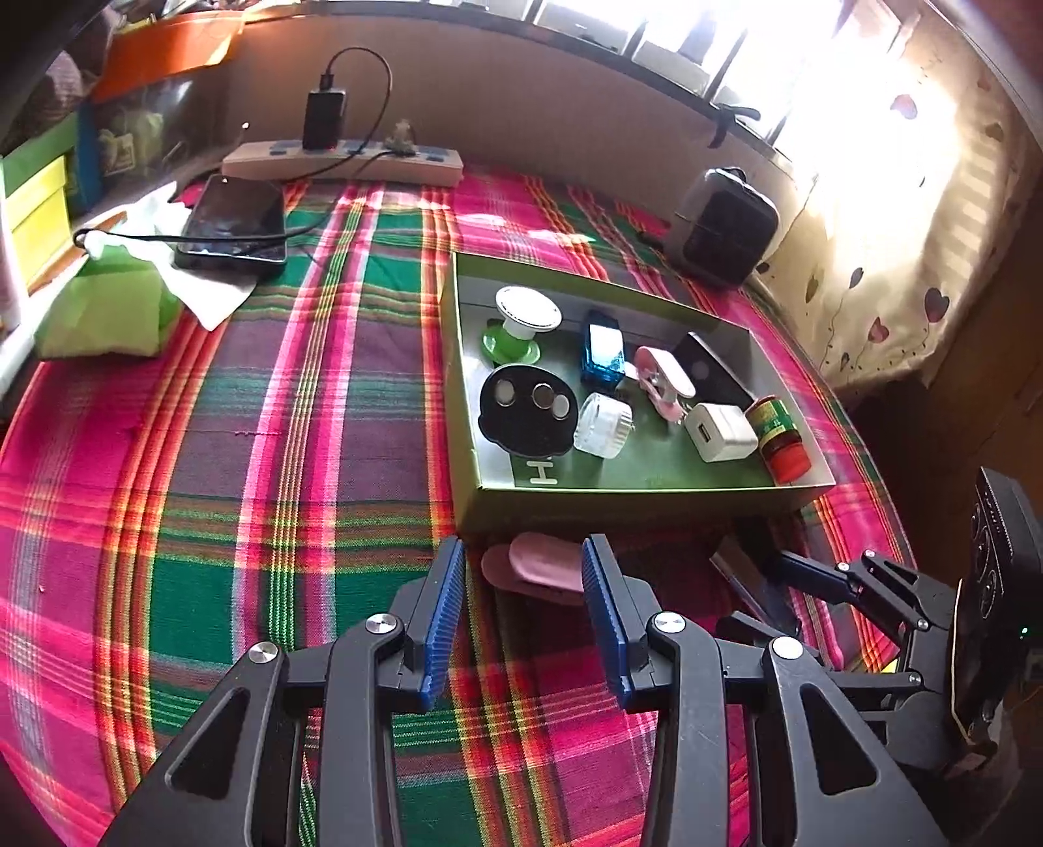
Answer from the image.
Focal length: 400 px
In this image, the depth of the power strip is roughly 0.254 m.
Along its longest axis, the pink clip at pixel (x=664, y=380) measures 0.048 m.
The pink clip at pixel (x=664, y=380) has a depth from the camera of 0.227 m.
